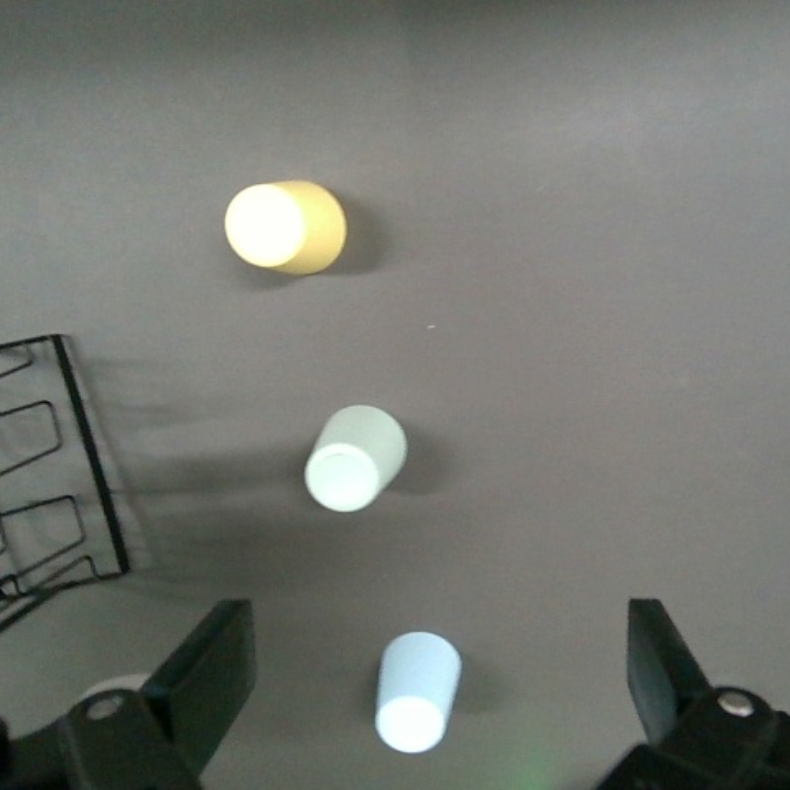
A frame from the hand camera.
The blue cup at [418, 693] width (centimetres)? 7.1 cm.
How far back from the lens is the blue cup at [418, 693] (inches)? 21.2 in.
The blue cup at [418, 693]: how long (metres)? 0.108 m.
